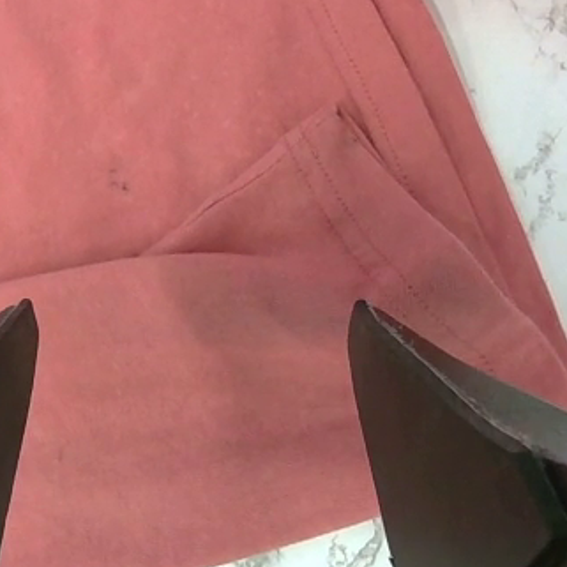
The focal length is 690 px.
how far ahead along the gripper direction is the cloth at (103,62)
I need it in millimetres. About 132 millimetres along the axis.
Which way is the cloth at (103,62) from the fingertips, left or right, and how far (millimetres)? Around 33 millimetres left.
